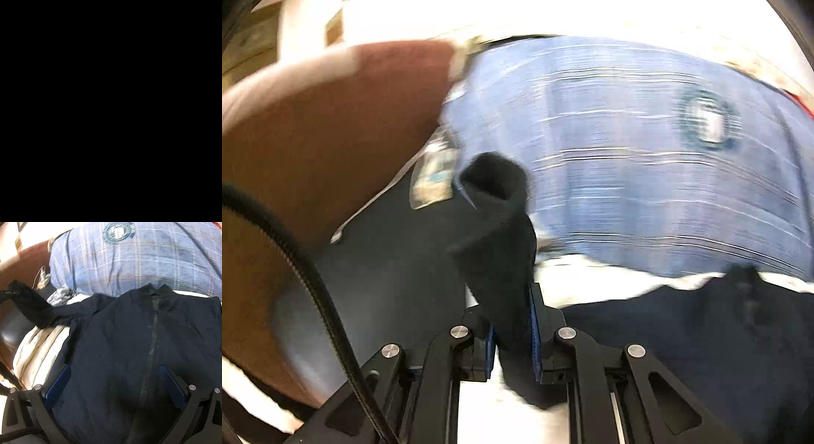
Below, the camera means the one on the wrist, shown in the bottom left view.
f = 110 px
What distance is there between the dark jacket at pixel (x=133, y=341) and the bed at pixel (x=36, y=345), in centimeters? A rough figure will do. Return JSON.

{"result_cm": 35}

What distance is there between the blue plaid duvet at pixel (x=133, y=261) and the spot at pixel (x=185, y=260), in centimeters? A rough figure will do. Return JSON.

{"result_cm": 21}

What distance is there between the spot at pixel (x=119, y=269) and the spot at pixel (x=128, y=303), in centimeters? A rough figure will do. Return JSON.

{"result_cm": 19}

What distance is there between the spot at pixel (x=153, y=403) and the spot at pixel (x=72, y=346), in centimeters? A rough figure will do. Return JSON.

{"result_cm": 23}

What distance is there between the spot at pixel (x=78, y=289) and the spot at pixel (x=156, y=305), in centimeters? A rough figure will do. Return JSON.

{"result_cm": 42}

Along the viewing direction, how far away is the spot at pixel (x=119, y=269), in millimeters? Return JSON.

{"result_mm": 391}

